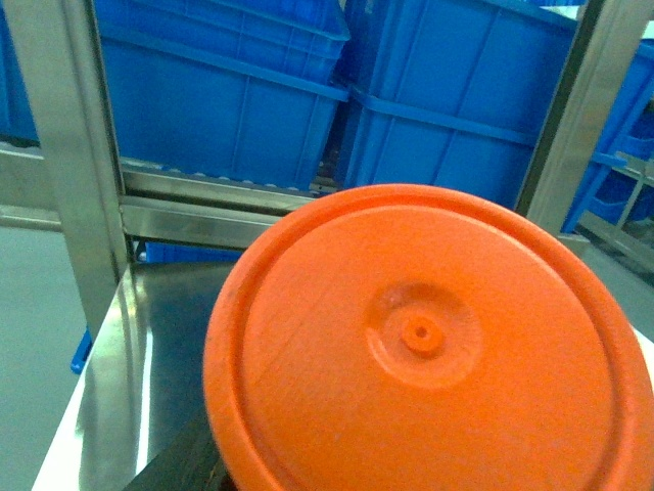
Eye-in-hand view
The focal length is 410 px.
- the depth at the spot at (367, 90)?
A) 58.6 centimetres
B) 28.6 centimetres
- A
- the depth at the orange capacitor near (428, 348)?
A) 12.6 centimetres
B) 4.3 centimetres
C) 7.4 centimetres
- C
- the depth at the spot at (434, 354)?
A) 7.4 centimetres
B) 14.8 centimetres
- A
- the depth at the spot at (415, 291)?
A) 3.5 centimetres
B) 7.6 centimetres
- B
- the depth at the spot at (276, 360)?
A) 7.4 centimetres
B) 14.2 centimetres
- A
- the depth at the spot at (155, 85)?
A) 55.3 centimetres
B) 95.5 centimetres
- A
